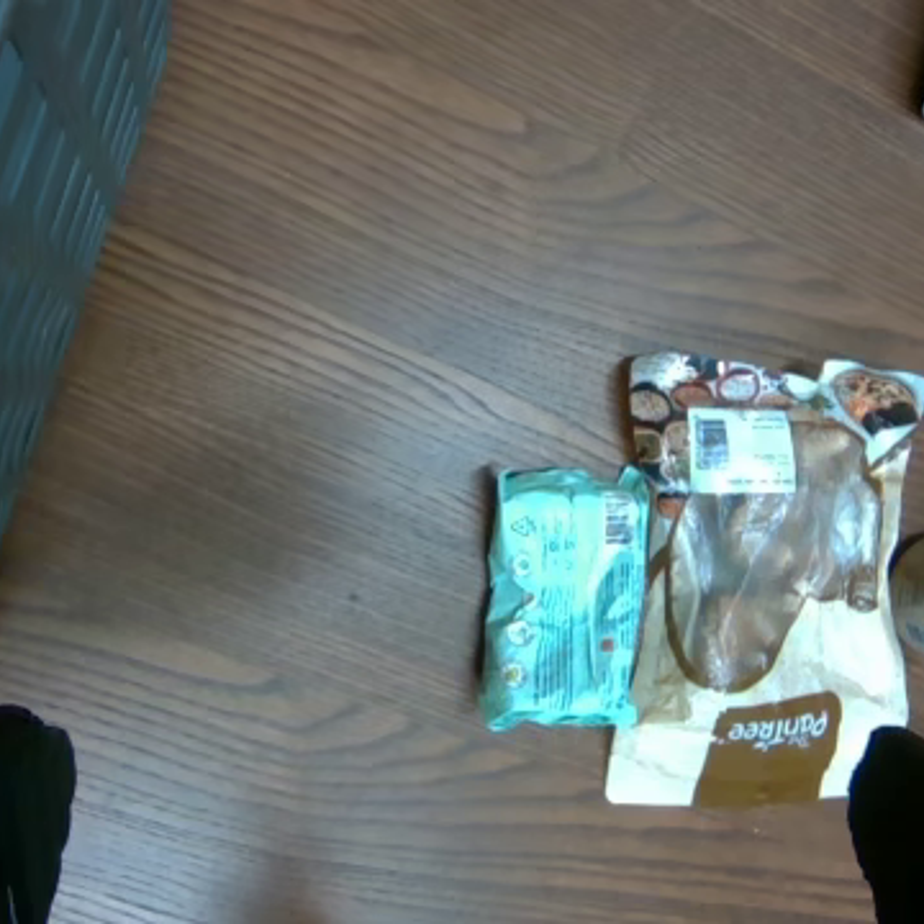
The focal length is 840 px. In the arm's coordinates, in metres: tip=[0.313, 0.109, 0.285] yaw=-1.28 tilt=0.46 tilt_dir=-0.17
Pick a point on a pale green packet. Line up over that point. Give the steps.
Pale green packet: at (571, 517)
Spot straight below the gripper: (315, 510)
Offset right in the image ~ 0.114 m
Offset up in the image ~ -0.002 m
Image right, in the arm's axes = (cos(yaw), sin(yaw)) = (cos(-1.28), sin(-1.28)) = (0.287, -0.958)
Image up, in the arm's axes = (-sin(yaw), cos(yaw)) = (0.958, 0.287)
Move = offset right * image right + offset up * image up = 0.114 * (0.287, -0.958) + (-0.002) * (0.958, 0.287) = (0.031, -0.110) m
Goal = tip + move = (0.313, 0.109) + (0.031, -0.110) = (0.344, -0.001) m
Distance to move = sqrt(0.031**2 + (-0.110)**2) = 0.114 m
Lined up to begin with (within 0.02 m)? 0.114 >= 0.02, so no
